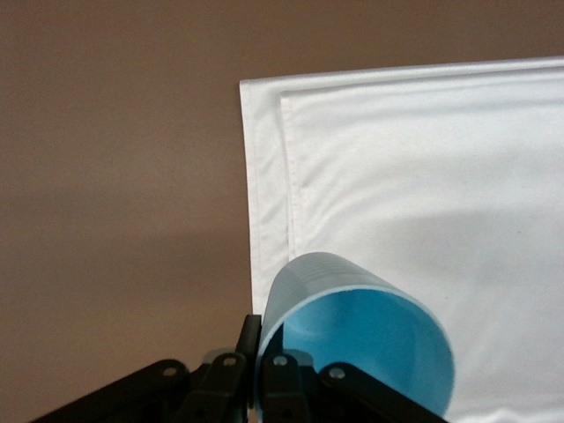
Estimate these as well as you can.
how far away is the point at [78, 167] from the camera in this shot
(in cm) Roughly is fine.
It's about 39 centimetres away.
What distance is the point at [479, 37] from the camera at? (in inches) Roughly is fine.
That's 13 inches.
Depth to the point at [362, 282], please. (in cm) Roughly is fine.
Close to 13 centimetres.
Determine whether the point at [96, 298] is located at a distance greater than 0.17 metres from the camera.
Yep
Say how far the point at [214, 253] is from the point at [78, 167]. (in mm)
Straight line: 185 millimetres.
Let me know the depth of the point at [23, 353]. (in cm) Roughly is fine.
It's 42 centimetres away.
